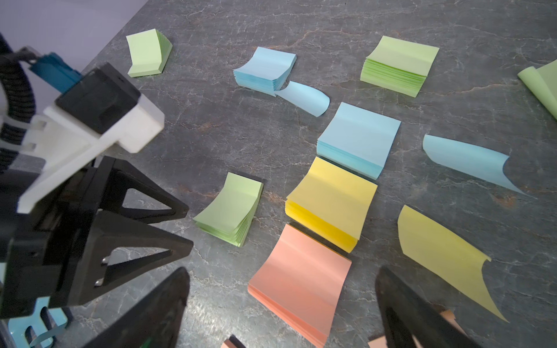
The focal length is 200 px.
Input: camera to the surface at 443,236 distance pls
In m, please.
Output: 0.188 m, roughly.
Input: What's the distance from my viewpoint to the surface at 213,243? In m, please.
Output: The depth is 0.243 m.
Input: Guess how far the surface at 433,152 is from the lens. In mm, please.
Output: It's 225 mm away.
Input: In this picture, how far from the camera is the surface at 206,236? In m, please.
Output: Around 0.248 m.
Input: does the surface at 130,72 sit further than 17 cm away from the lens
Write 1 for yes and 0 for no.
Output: 1
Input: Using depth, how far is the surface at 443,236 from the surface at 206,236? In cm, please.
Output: ~25.9 cm
